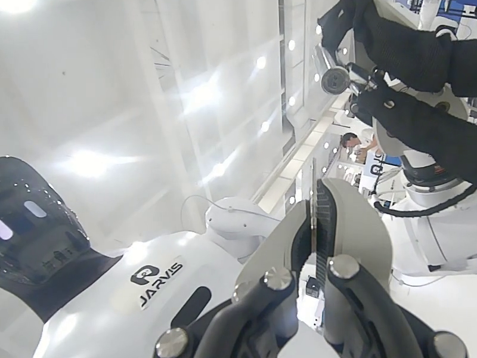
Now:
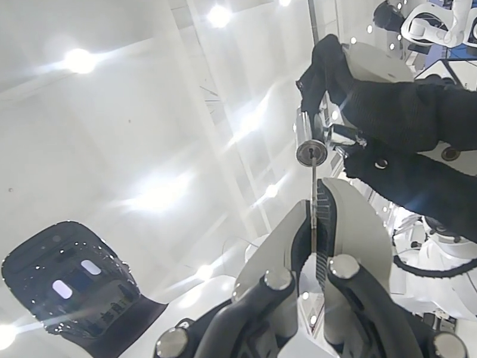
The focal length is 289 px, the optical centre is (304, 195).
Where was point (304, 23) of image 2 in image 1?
[271, 1]
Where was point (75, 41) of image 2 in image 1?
out of view
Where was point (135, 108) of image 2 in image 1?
[74, 58]
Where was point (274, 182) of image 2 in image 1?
[222, 160]
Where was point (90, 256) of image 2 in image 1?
[34, 198]
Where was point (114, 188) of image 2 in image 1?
[40, 146]
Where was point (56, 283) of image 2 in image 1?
out of view
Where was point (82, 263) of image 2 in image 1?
[25, 204]
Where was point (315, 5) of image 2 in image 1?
out of view
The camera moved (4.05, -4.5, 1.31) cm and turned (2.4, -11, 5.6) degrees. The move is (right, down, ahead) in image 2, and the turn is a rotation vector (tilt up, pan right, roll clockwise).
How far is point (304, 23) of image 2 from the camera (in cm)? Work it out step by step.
In image 1: (271, 1)
Lens distortion: small
Without the rotation = (271, 1) rotated by (-2.4, 11, -5.6) degrees = (309, 21)
Shift in x = 309 - 304 = 5 px, too small to triangulate
Depth ≈ 484.5 cm
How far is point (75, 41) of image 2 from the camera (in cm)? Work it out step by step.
In image 1: out of view, so can't triangulate
Depth ≈ 257.6 cm
